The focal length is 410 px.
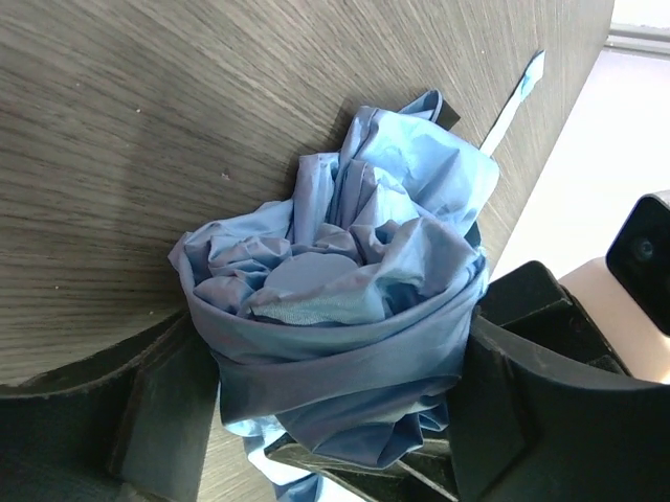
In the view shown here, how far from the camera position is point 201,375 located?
0.386 feet

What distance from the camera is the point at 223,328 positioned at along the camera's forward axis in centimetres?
9.5

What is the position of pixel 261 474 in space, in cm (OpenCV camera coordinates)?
(-4.6, 13.6, 25.0)

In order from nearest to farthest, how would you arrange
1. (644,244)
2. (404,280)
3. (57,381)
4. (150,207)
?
1. (57,381)
2. (404,280)
3. (150,207)
4. (644,244)

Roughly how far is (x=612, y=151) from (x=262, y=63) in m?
0.676

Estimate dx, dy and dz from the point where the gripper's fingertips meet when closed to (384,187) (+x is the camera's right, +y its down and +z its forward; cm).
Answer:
(2.1, -4.2, 0.2)

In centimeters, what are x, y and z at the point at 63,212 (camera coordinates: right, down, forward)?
(-6.6, -1.0, 9.8)

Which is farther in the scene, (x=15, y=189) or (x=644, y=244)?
(x=644, y=244)

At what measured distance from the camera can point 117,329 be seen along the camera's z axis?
0.124 m

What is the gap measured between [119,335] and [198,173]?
55mm

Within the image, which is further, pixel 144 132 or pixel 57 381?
pixel 144 132

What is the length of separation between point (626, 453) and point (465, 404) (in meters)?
0.055

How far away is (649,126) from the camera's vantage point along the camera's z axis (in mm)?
607

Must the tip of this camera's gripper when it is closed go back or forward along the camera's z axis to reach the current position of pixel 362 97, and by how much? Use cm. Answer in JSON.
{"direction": "forward", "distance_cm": 2.6}

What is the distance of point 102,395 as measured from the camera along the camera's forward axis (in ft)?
0.220

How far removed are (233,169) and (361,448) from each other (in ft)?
0.303

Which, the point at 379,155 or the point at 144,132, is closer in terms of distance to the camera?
the point at 144,132

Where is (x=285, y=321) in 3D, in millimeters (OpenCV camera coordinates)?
(-11, 15, 92)

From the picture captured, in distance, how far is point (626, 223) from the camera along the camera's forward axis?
0.161 m

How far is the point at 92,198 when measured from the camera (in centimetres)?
10.2

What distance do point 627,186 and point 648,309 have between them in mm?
565

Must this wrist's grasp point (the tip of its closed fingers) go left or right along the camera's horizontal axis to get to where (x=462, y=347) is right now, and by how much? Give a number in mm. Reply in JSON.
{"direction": "right", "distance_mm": 34}

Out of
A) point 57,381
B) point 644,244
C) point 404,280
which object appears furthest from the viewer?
point 644,244

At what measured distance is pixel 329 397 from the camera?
94 millimetres

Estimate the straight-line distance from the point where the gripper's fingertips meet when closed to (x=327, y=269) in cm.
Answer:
5.0

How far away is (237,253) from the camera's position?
0.365ft

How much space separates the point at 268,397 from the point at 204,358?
0.033m
